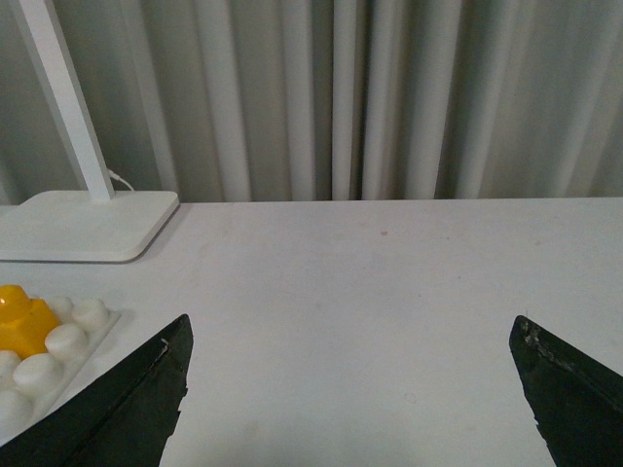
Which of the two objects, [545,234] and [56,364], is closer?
[56,364]

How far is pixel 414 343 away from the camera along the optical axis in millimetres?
322

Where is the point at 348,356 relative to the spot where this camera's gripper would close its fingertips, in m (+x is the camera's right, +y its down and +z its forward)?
(0.022, 0.073, 0.211)

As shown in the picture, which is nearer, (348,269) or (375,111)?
(348,269)

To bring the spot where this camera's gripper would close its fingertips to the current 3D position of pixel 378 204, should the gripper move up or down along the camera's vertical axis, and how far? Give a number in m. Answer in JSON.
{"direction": "up", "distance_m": 0.071}

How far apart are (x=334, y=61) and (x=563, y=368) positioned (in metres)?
0.50

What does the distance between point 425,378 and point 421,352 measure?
0.03 m

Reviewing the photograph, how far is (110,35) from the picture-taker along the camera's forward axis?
522 millimetres

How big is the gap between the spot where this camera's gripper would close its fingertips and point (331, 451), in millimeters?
181

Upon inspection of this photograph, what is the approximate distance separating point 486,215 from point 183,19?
48.1 cm

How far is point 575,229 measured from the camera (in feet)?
1.59

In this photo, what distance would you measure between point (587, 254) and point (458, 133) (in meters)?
0.23

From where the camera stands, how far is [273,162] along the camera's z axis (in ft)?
1.98

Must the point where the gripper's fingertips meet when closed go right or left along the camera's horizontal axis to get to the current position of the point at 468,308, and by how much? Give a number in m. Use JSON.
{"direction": "right", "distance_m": 0.137}

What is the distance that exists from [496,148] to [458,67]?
0.13 meters

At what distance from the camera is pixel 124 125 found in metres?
0.59

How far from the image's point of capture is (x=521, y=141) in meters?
0.56

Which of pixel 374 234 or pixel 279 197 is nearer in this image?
pixel 374 234

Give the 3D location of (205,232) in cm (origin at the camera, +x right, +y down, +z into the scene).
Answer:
(-13.6, -0.8, 49.8)

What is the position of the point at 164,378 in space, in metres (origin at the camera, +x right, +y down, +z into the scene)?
(-0.033, 0.031, 0.086)

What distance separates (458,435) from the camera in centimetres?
25.0

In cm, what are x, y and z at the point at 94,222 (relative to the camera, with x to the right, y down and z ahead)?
(-27.5, -2.0, 48.8)

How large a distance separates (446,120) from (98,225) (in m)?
0.48

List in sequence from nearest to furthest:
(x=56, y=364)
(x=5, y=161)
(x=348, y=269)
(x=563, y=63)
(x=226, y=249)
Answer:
(x=56, y=364) → (x=348, y=269) → (x=226, y=249) → (x=563, y=63) → (x=5, y=161)

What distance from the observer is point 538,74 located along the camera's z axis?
510 mm

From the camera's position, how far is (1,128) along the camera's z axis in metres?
0.58

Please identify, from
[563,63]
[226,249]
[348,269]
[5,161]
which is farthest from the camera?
[5,161]
